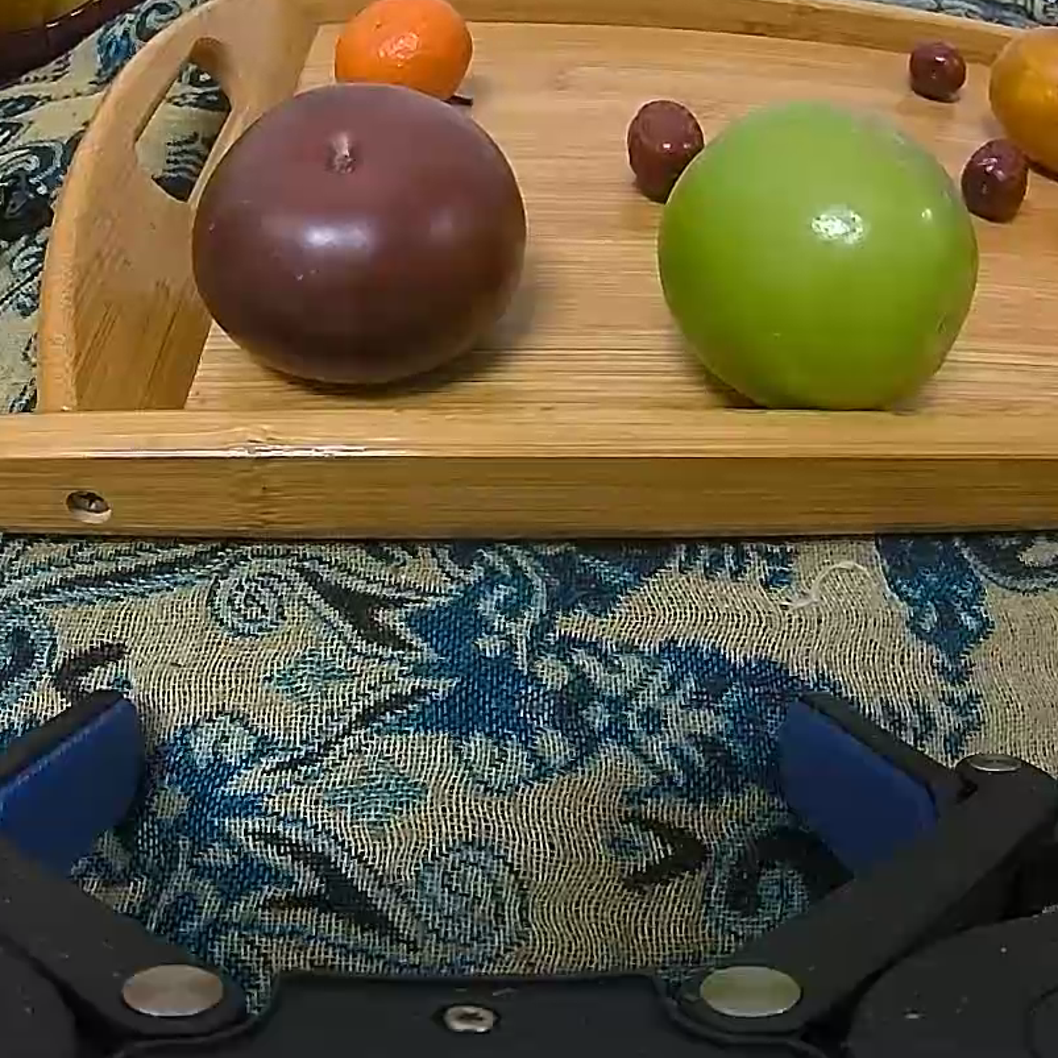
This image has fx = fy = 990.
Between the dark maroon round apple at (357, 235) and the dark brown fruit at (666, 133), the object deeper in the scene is the dark brown fruit.
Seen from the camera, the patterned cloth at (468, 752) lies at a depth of 5.9 inches.
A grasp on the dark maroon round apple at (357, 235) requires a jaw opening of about 2.5 inches.
